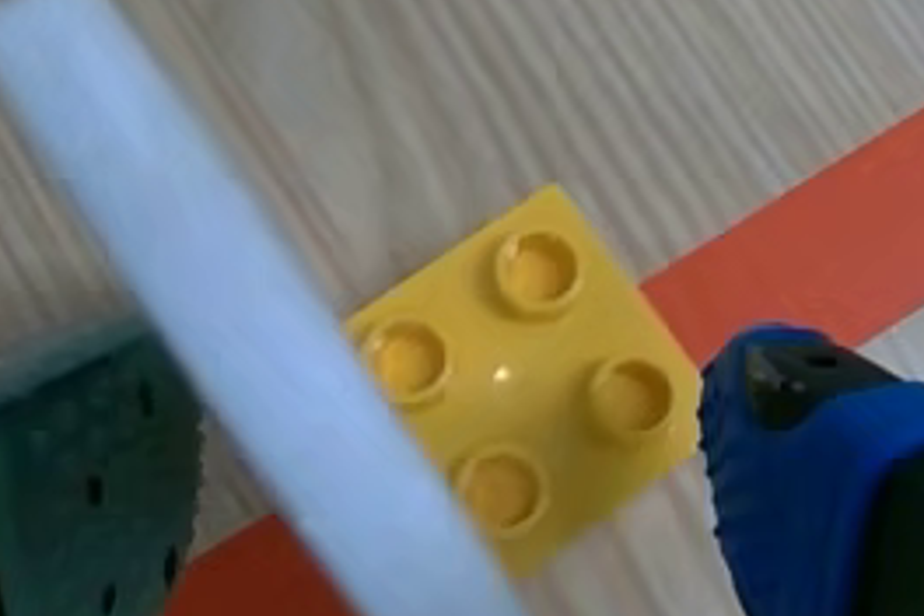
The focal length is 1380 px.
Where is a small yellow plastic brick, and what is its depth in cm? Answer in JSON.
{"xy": [523, 355], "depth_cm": 14.0}
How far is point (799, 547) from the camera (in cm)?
12.2
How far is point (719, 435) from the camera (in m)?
0.139
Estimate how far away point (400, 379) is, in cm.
14.0
